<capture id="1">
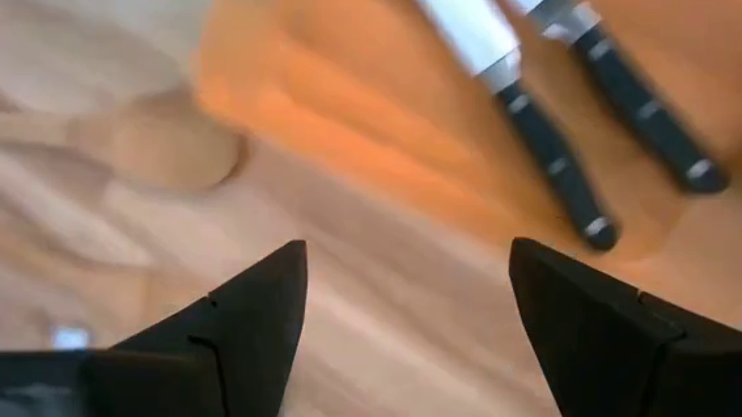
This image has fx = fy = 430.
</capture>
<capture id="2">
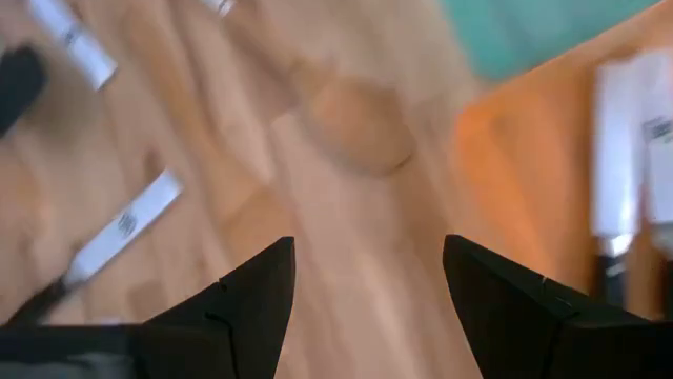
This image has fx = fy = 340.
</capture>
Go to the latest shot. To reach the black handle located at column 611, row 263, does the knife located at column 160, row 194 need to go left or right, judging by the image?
Right
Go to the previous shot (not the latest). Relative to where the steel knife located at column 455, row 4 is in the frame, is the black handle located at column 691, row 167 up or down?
Down
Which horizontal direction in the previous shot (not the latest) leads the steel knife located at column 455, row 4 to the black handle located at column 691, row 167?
Right
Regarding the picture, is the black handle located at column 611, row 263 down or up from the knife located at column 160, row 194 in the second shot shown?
Down
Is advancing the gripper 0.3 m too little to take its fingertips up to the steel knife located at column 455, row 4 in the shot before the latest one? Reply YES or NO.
NO
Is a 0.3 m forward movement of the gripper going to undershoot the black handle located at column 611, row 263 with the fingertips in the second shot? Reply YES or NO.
NO
